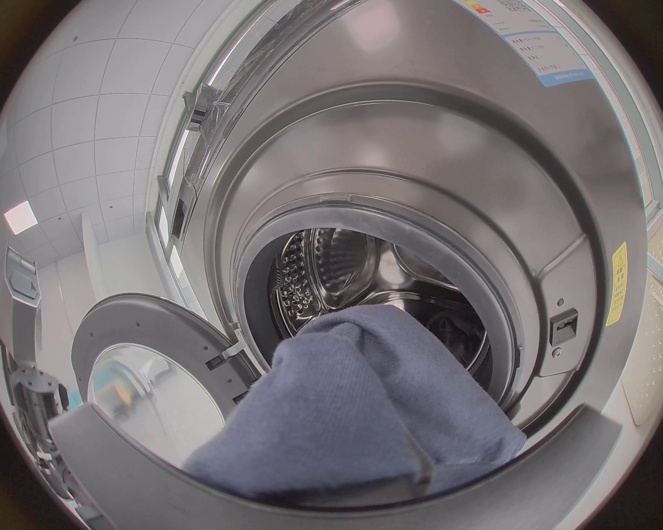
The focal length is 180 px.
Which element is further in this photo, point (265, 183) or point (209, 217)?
point (209, 217)

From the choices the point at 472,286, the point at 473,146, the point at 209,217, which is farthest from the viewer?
the point at 209,217

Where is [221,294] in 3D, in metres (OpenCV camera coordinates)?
(-0.181, 0.049, 0.264)

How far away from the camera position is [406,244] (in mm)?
102

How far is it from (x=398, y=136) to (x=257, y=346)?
29.5 centimetres

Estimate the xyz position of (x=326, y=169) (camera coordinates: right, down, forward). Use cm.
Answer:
(-0.4, -6.6, 11.6)

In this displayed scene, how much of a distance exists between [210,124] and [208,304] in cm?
31.4

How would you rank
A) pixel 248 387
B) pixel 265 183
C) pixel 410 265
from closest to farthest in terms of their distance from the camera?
pixel 265 183 → pixel 248 387 → pixel 410 265

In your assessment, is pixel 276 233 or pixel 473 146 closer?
pixel 473 146

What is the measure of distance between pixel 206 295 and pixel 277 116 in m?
0.33

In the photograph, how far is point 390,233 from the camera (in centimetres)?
10.5

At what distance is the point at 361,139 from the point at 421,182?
0.148 feet

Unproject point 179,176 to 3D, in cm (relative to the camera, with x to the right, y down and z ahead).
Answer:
(-26.0, -14.9, 22.7)

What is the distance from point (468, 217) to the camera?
8.3 cm

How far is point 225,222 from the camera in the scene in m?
0.19

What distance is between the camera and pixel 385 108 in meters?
0.08

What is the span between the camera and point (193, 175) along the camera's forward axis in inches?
7.50

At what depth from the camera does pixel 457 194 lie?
3.26 inches

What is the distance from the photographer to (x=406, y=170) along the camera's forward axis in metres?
0.09

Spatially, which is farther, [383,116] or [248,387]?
[248,387]

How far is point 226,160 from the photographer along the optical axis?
6.02 inches

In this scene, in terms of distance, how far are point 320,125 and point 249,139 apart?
0.07 m

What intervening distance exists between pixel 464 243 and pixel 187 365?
0.38 metres
